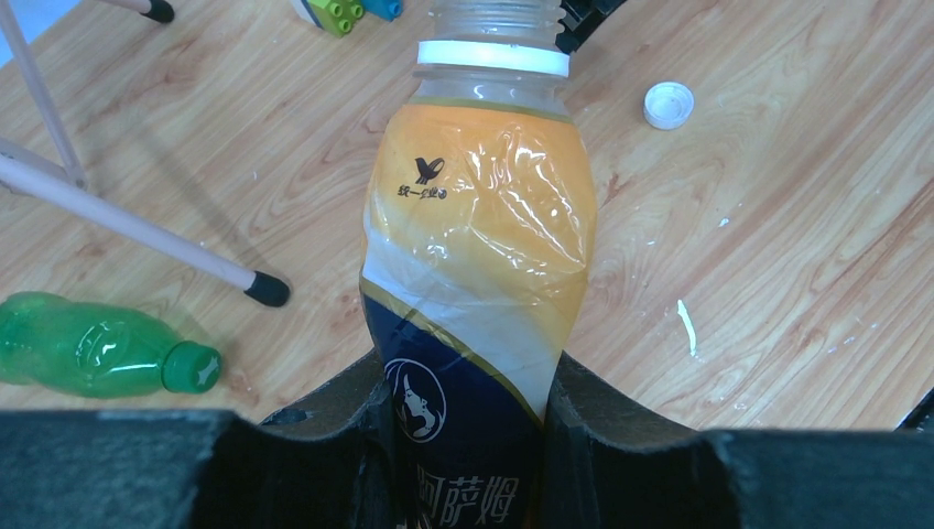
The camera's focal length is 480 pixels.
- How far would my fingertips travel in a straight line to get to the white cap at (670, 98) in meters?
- Around 0.249 m, I'd say.
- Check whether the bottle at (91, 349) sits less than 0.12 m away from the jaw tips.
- no
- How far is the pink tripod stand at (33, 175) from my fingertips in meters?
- 0.236 m in a straight line.
